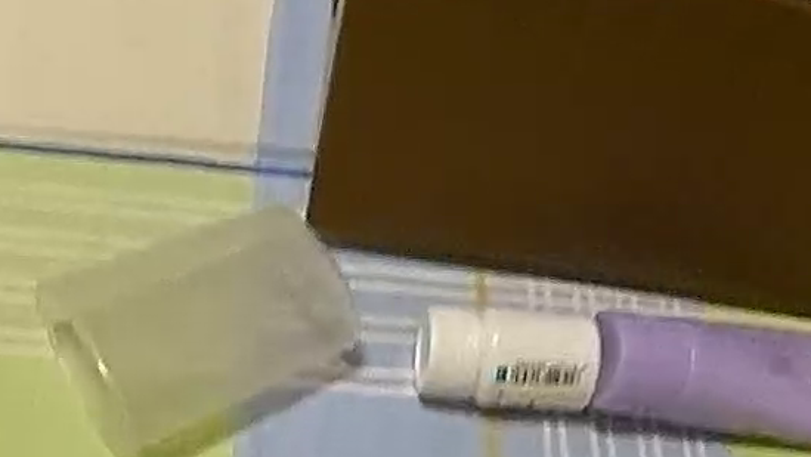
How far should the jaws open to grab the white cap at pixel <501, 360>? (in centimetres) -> 2.6
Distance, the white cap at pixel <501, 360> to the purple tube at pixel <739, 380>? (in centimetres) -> 7.2
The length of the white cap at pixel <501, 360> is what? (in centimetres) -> 5.0
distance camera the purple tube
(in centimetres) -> 29.1
